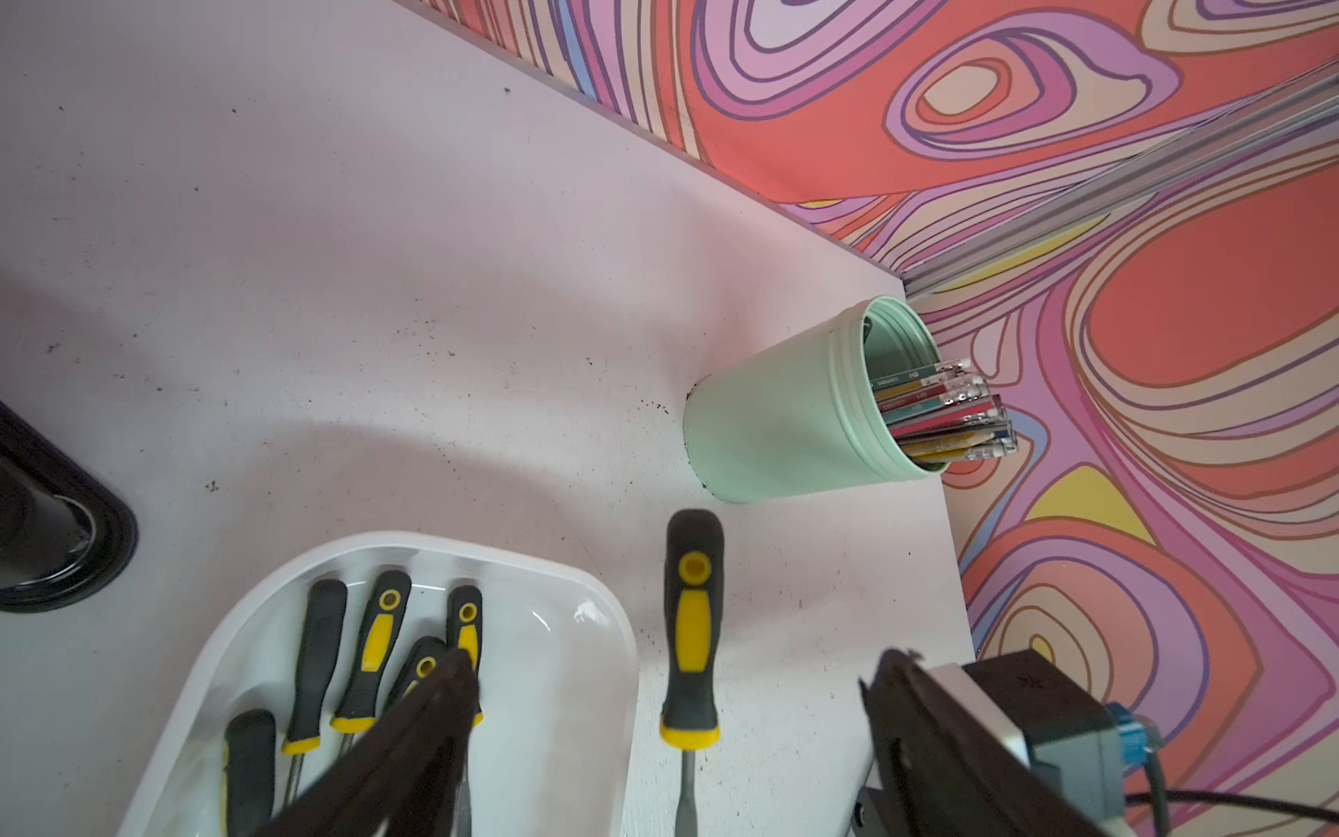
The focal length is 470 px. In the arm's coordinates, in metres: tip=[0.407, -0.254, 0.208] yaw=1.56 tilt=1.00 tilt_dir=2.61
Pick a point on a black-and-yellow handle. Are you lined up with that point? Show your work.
Black-and-yellow handle: at (383, 617)
Going straight down, the gripper lands at: (447, 629)
Gap right in the image ~ -0.028 m
Gap up in the image ~ 0.006 m
Image right, in the arm's axes = (cos(yaw), sin(yaw)) = (cos(1.56), sin(1.56)) = (0.011, 1.000)
Image up, in the arm's axes = (-sin(yaw), cos(yaw)) = (-1.000, 0.011)
Move = gap right * image right + gap up * image up = -0.028 * (0.011, 1.000) + 0.006 * (-1.000, 0.011) = (-0.006, -0.028) m
New position = tip + move = (0.407, -0.254) + (-0.006, -0.028) = (0.401, -0.282) m
Distance to move = sqrt((-0.006)**2 + (-0.028)**2) = 0.029 m
Lined up (within 0.02 m)? 0.029 >= 0.02, so no
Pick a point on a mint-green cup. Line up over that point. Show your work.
Mint-green cup: at (783, 425)
Going straight down, the gripper lands at: (447, 629)
Gap right in the image ~ 0.159 m
Gap up in the image ~ 0.107 m
Image right, in the arm's axes = (cos(yaw), sin(yaw)) = (cos(1.56), sin(1.56)) = (0.011, 1.000)
Image up, in the arm's axes = (-sin(yaw), cos(yaw)) = (-1.000, 0.011)
Move = gap right * image right + gap up * image up = 0.159 * (0.011, 1.000) + 0.107 * (-1.000, 0.011) = (-0.105, 0.160) m
New position = tip + move = (0.407, -0.254) + (-0.105, 0.160) = (0.302, -0.094) m
Distance to move = sqrt((-0.105)**2 + 0.160**2) = 0.191 m
Lined up before the move (within 0.02 m)? 0.191 >= 0.02, so no
